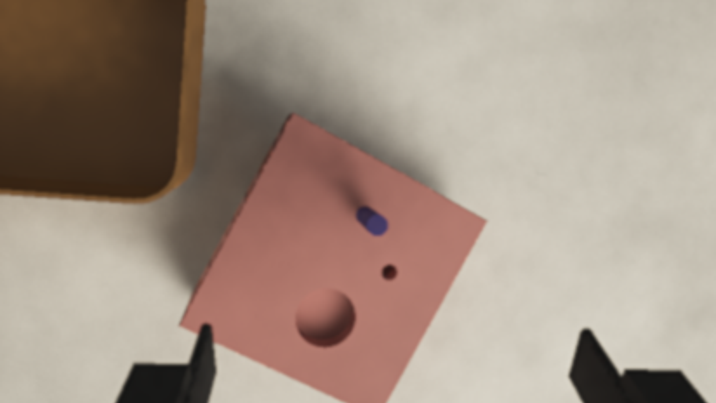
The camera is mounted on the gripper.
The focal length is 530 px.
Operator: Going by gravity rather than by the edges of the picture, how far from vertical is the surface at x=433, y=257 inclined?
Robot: 90 deg
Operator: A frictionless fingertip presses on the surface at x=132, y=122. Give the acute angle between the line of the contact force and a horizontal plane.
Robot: 90 deg
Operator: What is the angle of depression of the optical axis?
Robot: 77 deg
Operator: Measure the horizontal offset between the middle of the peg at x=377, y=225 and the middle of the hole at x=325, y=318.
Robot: 0.04 m
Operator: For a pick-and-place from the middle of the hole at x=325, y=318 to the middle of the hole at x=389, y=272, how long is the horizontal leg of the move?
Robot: 0.03 m
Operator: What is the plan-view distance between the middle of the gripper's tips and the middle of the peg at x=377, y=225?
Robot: 0.03 m
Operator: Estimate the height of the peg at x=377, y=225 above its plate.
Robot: 0.02 m
